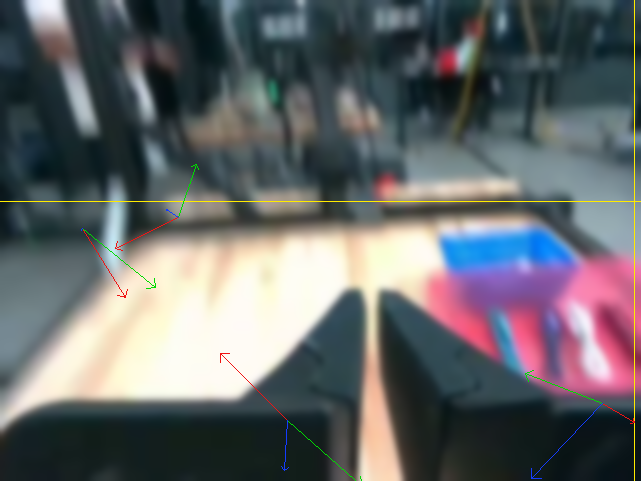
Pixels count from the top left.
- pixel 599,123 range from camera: 4.58 m
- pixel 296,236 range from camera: 0.77 m
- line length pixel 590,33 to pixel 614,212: 2.52 m
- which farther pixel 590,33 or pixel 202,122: pixel 590,33
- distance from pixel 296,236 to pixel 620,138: 4.32 m
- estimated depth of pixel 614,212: 2.77 m
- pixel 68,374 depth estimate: 0.48 m
